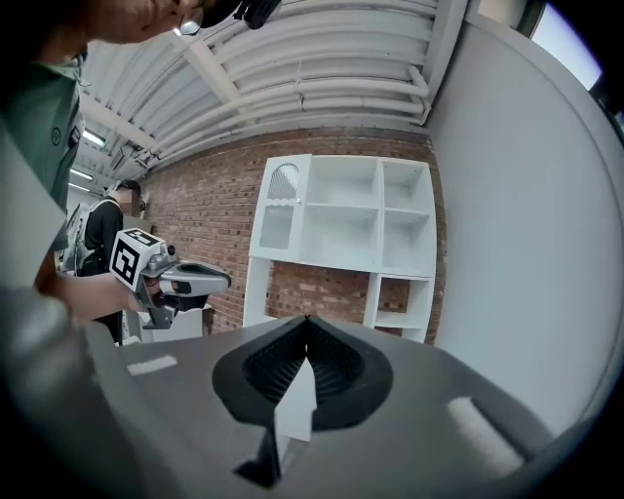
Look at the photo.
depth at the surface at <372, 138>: 109.8cm
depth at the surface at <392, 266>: 86.6cm
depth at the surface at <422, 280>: 62.3cm
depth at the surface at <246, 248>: 119.3cm
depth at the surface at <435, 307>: 84.1cm
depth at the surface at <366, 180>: 99.0cm
